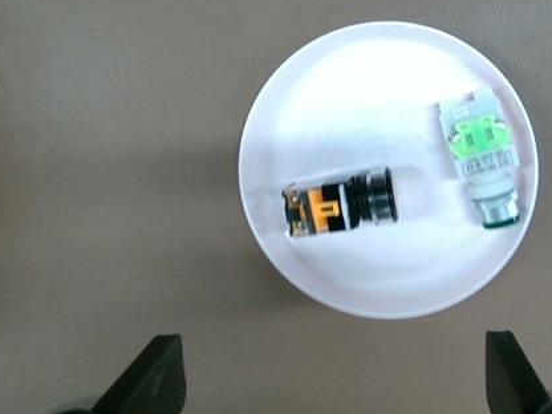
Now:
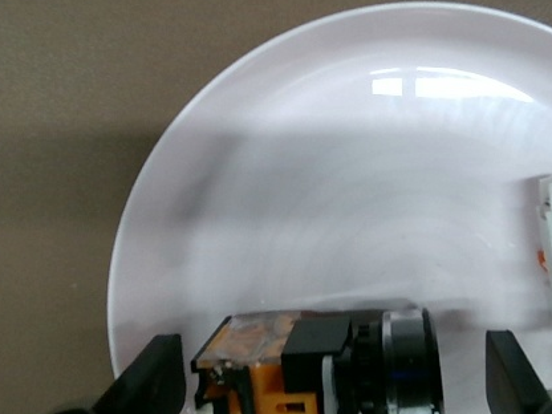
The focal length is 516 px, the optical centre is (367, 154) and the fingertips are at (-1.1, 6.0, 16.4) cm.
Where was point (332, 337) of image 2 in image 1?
[343, 178]
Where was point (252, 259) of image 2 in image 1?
[304, 154]
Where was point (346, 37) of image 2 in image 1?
[340, 42]
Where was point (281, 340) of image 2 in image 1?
[321, 182]
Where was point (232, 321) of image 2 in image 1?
[297, 181]
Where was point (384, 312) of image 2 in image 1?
[368, 171]
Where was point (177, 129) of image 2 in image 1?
[262, 94]
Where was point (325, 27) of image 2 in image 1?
[329, 38]
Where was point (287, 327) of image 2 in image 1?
[323, 180]
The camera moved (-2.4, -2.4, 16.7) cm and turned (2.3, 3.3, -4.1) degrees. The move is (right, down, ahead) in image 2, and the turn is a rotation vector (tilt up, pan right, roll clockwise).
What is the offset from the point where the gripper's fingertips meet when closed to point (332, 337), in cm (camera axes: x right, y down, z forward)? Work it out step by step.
Same point in image 1: (343, 178)
Lens distortion: small
Corrected for the turn = (343, 178) rotated by (-2.3, -3.3, 4.1) degrees = (311, 196)
Disparity in y = 196 - 337 = -141 px
Pixels from centre = 196 - 154 = 42 px
Depth = (focal length * move down - pixels from centre * move ahead) / disparity = (516 * (-2.4) - 42 * 16.7) / (-141) = (-1238.4 - 701.4) / (-141) = -1939.8 / (-141) = 13.8 cm
Right of the camera = (x - centre x) * depth / focal length = (332 - 367) * 13.8 / 516 = -0.9 cm
Down from the camera = (y - centre y) * depth / focal length = (337 - 154) * 13.8 / 516 = 4.9 cm
Offset = (right, down, depth) - fingertips = (-0.9, 4.9, 13.8) - (-1.1, 6.0, 16.4) = (0.2, -1.1, -2.6) cm
Between the fingers? maybe
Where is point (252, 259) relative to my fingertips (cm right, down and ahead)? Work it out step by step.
Same point in image 1: (304, 154)
Lens distortion: small
Corrected for the turn = (304, 154) rotated by (-2.3, -3.3, 4.1) degrees = (273, 169)
Disparity in y = 169 - 259 = -90 px
Pixels from centre = 169 - 154 = 15 px
Depth = (focal length * move down - pixels from centre * move ahead) / disparity = (516 * (-2.4) - 15 * 16.7) / (-90) = (-1238.4 - 250.5) / (-90) = -1488.9 / (-90) = 16.5 cm
Right of the camera = (x - centre x) * depth / focal length = (252 - 367) * 16.5 / 516 = -3.7 cm
Down from the camera = (y - centre y) * depth / focal length = (259 - 154) * 16.5 / 516 = 3.4 cm
Offset = (right, down, depth) - fingertips = (-3.7, 3.4, 16.5) - (-1.1, 6.0, 16.4) = (-2.6, -2.6, 0.1) cm
Between the fingers? no
